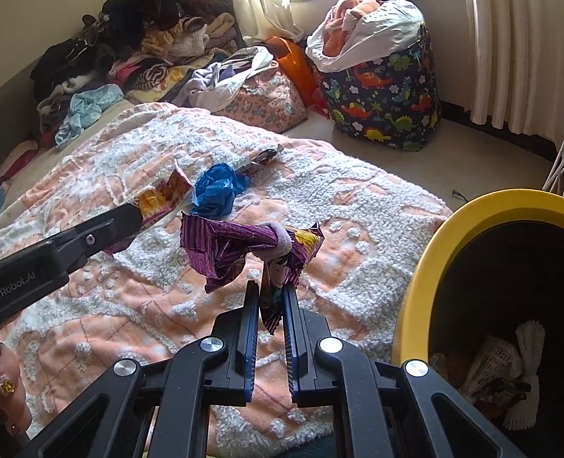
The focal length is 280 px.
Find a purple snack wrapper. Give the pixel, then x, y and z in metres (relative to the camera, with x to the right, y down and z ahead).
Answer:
(222, 250), at (-0.021, 0.008, 0.099)

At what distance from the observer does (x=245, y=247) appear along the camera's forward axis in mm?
102

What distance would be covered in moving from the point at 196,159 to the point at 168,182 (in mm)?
185

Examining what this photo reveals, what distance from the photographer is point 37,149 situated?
1.201 m

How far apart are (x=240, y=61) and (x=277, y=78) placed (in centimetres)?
21.5

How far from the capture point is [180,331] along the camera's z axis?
19.3 centimetres

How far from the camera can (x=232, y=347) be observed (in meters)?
0.081

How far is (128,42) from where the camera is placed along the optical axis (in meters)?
1.160

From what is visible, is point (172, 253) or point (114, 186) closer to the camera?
point (172, 253)

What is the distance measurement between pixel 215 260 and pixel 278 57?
5.015 feet

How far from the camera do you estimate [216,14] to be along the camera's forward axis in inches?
52.40

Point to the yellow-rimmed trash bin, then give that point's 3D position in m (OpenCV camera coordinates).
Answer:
[422,286], at (0.083, 0.034, 0.148)

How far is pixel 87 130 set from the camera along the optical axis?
3.060ft

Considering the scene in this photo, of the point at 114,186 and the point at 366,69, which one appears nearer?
the point at 114,186

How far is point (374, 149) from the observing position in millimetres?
1117

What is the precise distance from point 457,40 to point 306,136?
87.5 centimetres

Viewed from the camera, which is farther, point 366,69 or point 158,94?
point 158,94

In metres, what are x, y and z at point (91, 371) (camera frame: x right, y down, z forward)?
(-0.157, 0.122, 0.172)

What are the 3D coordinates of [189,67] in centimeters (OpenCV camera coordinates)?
(-54.1, -95.8, 139.3)
